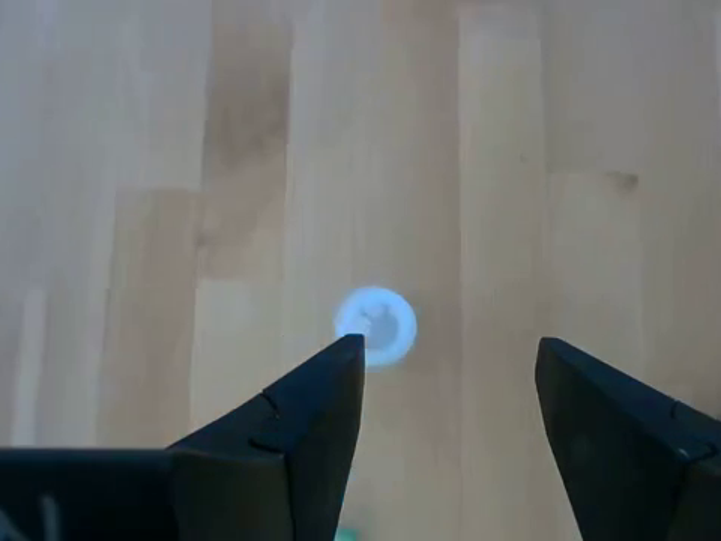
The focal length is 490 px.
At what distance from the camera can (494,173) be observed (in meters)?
0.256

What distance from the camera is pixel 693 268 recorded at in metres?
0.235

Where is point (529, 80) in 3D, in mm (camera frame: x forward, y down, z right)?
(260, -105, 93)

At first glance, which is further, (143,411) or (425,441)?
(143,411)

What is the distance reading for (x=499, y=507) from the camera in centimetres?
23.3

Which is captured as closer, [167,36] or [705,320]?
[705,320]

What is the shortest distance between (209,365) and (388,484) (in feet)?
0.362

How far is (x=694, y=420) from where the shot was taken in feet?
0.206

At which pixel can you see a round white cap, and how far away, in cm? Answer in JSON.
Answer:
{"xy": [376, 326], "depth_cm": 25.2}

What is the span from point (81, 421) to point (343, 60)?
0.239 m

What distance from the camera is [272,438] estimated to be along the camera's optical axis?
6.2 cm

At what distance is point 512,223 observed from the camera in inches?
9.88

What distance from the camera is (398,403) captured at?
246 millimetres

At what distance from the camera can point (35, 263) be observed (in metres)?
0.281

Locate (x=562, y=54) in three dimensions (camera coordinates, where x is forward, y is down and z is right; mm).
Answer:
(260, -120, 112)

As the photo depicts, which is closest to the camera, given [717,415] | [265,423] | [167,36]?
[265,423]

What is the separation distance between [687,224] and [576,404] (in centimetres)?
21.2

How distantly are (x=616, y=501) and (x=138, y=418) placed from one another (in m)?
0.250
